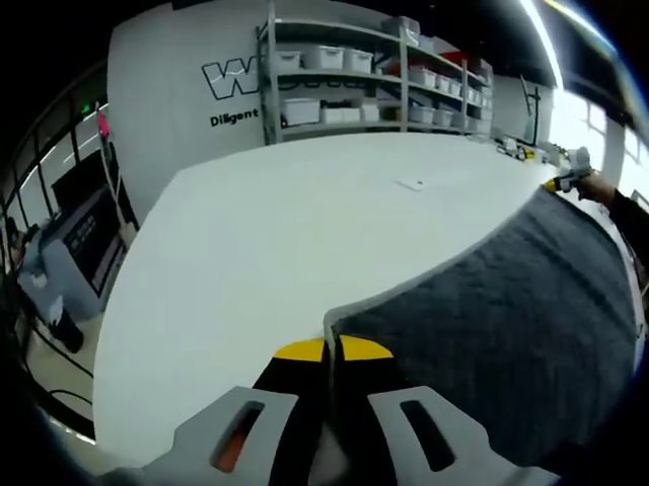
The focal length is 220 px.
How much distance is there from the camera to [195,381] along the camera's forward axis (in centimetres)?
9.7

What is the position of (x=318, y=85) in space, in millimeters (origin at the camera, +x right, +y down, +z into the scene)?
(-108, -1853, 2055)

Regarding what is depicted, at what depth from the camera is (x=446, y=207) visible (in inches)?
10.52

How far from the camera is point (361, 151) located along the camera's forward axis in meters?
0.55

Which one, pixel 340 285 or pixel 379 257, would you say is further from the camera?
pixel 379 257

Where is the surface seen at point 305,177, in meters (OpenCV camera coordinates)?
(-0.041, -0.117, 0.379)

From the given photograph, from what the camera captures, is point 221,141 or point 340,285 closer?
point 340,285

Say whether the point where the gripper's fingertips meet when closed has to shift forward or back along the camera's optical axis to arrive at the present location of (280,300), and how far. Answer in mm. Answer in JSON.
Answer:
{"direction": "forward", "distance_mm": 31}

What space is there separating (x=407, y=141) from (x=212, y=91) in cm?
206.5

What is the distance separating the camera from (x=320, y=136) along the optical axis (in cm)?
234.5

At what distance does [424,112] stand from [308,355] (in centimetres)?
317.6

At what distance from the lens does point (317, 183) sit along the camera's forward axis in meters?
0.35

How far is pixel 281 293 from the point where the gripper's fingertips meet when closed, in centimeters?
5.2

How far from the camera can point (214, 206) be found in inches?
12.28

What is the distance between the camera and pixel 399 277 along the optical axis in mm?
167

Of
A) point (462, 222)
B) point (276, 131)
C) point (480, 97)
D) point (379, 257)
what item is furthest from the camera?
point (480, 97)

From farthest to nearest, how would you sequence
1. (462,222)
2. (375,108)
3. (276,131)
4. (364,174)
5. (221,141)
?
(375,108) → (221,141) → (276,131) → (364,174) → (462,222)

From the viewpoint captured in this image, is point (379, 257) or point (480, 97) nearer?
point (379, 257)

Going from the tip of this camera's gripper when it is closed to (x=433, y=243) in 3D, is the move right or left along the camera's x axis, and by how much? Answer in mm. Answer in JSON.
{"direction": "right", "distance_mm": 111}

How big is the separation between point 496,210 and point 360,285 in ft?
0.89

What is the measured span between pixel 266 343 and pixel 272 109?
2.12 m

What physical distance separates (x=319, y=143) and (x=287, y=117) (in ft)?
4.87

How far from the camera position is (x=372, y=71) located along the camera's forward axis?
6.484ft

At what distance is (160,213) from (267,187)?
0.22m

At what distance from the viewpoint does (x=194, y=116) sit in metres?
1.60

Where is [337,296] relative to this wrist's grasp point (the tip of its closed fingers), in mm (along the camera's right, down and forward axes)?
(9, -10, 33)

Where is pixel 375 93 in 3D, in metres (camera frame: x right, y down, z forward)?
(0.648, -2.019, 2.370)
